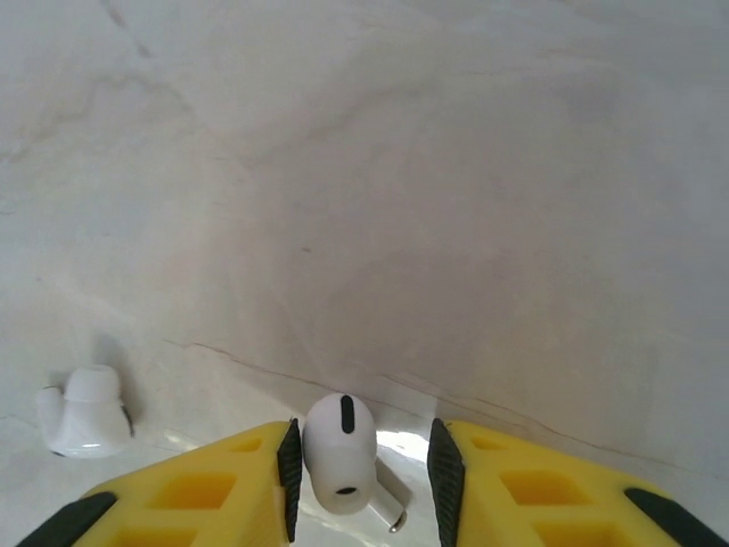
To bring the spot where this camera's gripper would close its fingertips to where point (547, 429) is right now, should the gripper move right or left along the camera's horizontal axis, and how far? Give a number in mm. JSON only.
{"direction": "right", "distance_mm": 34}

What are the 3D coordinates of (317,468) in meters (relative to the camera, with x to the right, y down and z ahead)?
(-0.008, 0.037, 0.086)

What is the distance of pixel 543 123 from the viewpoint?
0.236 feet

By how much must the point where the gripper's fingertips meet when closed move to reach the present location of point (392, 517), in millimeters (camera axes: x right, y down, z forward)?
(6, 19, 6)

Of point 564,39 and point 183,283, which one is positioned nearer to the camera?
point 564,39

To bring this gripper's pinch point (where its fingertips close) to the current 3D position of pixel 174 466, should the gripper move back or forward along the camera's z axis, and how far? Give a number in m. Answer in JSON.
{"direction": "back", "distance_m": 0.022}

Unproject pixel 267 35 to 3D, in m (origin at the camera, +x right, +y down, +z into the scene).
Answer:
(-0.017, -0.044, 0.082)

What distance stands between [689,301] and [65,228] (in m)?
0.13

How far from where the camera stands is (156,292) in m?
0.11

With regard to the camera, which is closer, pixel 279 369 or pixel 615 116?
pixel 615 116

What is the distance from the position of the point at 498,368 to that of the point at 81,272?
10.2 cm

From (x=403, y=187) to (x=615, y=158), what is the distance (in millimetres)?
34

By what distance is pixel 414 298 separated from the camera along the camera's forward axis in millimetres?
86

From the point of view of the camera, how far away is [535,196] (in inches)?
2.95

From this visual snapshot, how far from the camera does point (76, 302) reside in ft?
0.38

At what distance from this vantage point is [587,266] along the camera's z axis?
75 mm

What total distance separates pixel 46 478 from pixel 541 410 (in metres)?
0.15

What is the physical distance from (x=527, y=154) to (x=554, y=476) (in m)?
0.05

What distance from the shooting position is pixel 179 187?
96mm

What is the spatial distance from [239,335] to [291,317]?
0.047ft

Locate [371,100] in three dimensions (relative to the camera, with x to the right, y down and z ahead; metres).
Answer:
(0.002, -0.031, 0.079)

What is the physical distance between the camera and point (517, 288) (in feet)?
0.26

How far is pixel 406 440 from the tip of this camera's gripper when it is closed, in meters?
0.009

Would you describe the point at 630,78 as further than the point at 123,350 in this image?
No

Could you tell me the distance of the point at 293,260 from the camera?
3.64 inches
